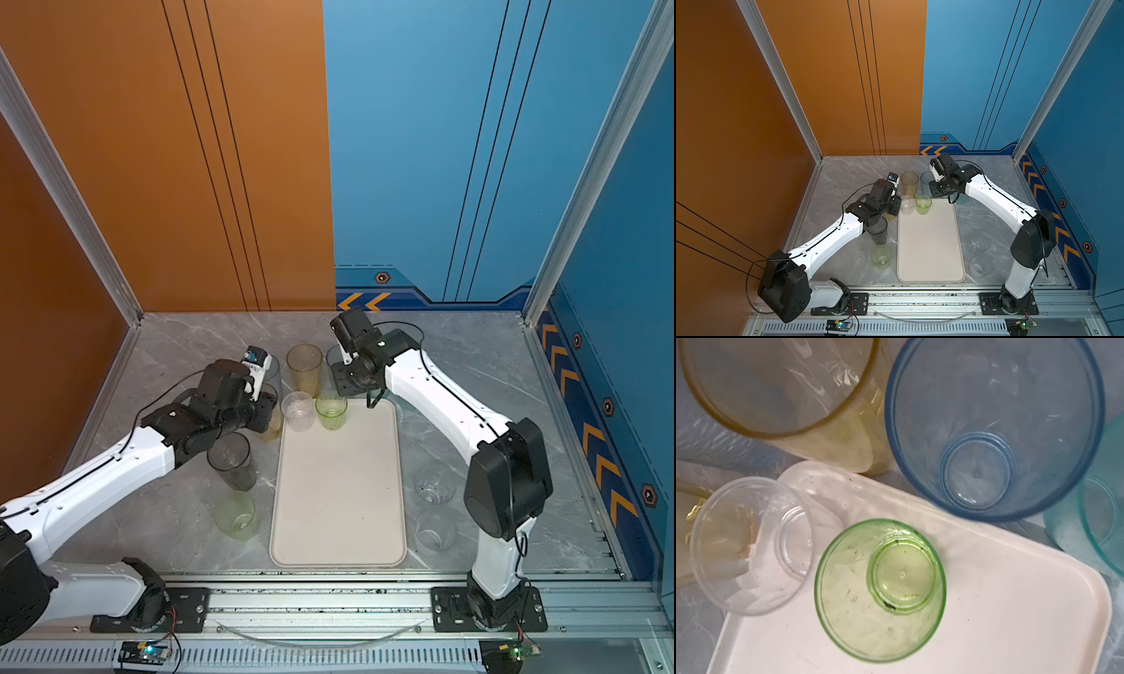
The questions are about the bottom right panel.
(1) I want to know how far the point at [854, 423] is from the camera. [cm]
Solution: approx. 14.9 centimeters
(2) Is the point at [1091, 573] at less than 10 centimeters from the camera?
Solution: nope
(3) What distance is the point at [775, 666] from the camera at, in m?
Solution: approx. 0.277 meters
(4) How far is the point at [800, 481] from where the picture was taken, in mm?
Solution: approx. 285 millimeters
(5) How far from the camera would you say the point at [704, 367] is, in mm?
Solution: approx. 153 millimeters
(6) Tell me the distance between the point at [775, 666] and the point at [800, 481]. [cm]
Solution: approx. 13.8 centimeters
